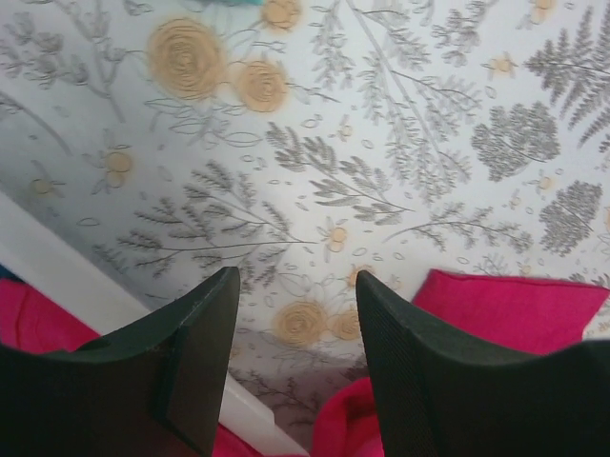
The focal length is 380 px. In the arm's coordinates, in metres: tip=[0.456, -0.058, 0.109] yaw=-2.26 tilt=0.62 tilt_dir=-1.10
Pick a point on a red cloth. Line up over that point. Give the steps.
Red cloth: pixel (537, 316)
Going straight down, the gripper lands at: (256, 217)
Offset right in the picture ≈ 0.241 m
Offset up in the picture ≈ -0.107 m
Picture right, in the arm's axes = (cos(yaw), sin(yaw)) = (cos(-2.26), sin(-2.26)) = (-0.636, -0.772)
Picture up, in the arm's axes = (-sin(yaw), cos(yaw)) = (0.772, -0.636)
Move = offset right * picture right + offset up * picture up = 0.241 * (-0.636, -0.772) + (-0.107) * (0.772, -0.636) = (-0.236, -0.118) m
Goal = tip + move = (0.456, -0.058) + (-0.236, -0.118) = (0.220, -0.176) m
Length of the move = sqrt((-0.236)^2 + (-0.118)^2) = 0.264 m
Lined up before the move (within 0.02 m)? 0.264 >= 0.02, so no
